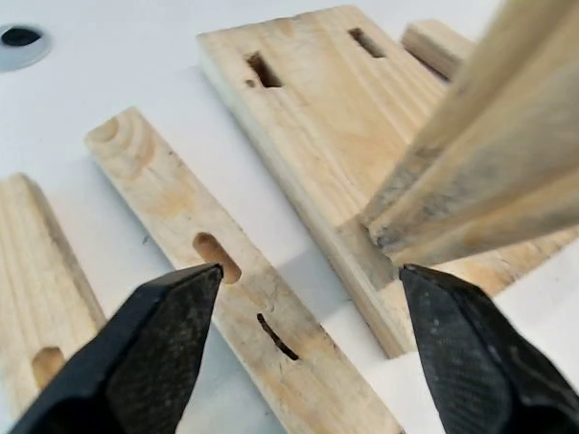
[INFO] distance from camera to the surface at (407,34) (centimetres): 27.4
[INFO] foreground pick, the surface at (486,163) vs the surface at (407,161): surface at (486,163)
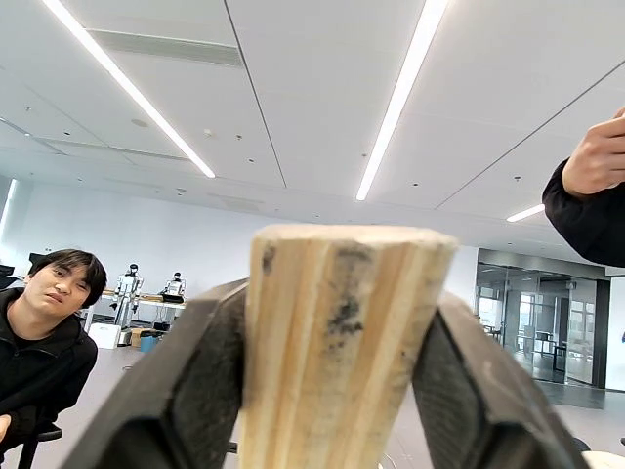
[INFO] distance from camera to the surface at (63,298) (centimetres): 90.9
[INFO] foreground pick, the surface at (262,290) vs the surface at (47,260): surface at (262,290)
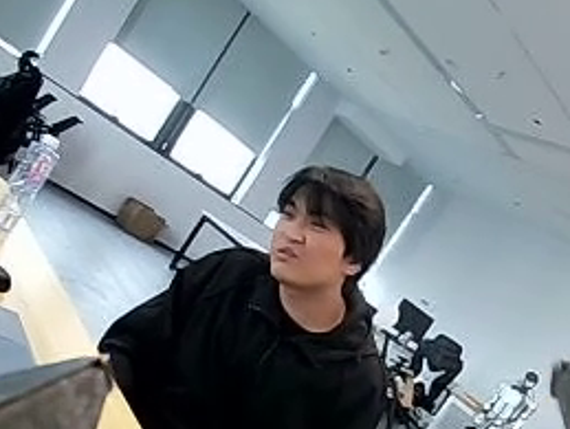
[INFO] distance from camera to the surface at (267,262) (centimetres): 122.8
